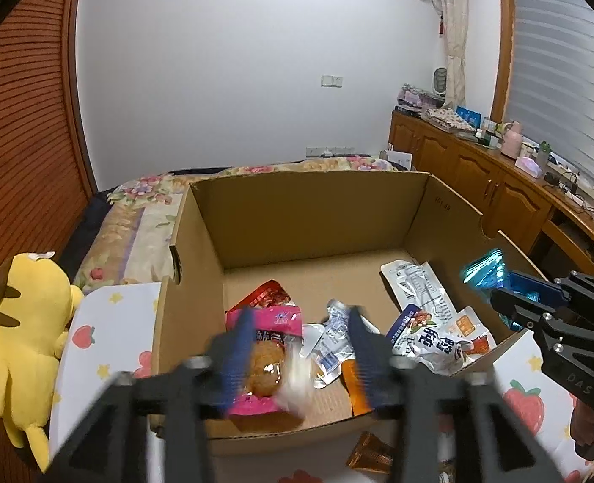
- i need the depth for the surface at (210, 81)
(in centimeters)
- It's 150.8 cm away.
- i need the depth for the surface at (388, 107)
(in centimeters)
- It's 192.3 cm away.
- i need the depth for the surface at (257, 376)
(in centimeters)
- It's 18.5 cm away.
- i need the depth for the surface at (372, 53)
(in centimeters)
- It's 159.1 cm away.
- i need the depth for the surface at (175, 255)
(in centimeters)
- It's 17.2 cm away.
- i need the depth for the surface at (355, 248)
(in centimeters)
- It's 35.3 cm away.
